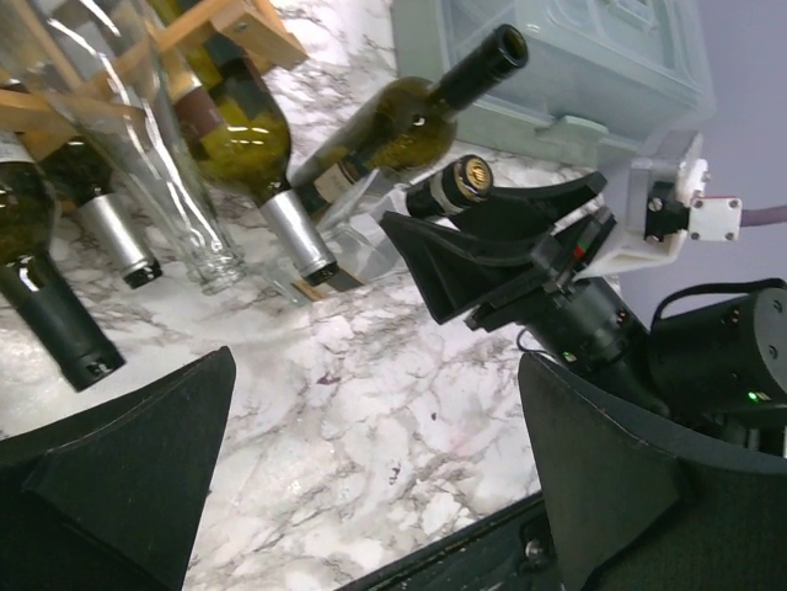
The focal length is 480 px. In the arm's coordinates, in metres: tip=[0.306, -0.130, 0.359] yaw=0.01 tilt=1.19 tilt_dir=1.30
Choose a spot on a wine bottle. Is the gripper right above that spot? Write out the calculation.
Wine bottle: at (402, 129)
Going straight down, the gripper lands at: (171, 394)
Error right in the picture ≈ 0.107 m
Error up in the picture ≈ 0.191 m
Picture right, in the arm's axes = (cos(yaw), sin(yaw)) = (cos(0.01), sin(0.01)) = (1.000, 0.010)
Picture up, in the arm's axes = (-sin(yaw), cos(yaw)) = (-0.010, 1.000)
Move = error right × picture right + error up × picture up = 0.107 × (1.000, 0.010) + 0.191 × (-0.010, 1.000) = (0.105, 0.192) m
New position = tip + move = (0.306, -0.130) + (0.105, 0.192) = (0.411, 0.062) m
Distance to move = √(0.105² + 0.192²) = 0.219 m
Lined up (within 0.02 m)? 0.219 ≥ 0.02, so no
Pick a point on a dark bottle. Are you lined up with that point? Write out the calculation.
Dark bottle: at (75, 166)
Going straight down, the gripper lands at: (171, 394)
Error right in the picture ≈ -0.093 m
Error up in the picture ≈ 0.151 m
Picture right, in the arm's axes = (cos(yaw), sin(yaw)) = (cos(0.01), sin(0.01)) = (1.000, 0.010)
Picture up, in the arm's axes = (-sin(yaw), cos(yaw)) = (-0.010, 1.000)
Move = error right × picture right + error up × picture up = -0.093 × (1.000, 0.010) + 0.151 × (-0.010, 1.000) = (-0.095, 0.150) m
New position = tip + move = (0.306, -0.130) + (-0.095, 0.150) = (0.211, 0.020) m
Distance to move = √((-0.095)² + 0.150²) = 0.178 m
Lined up (within 0.02 m)? 0.178 ≥ 0.02, so no
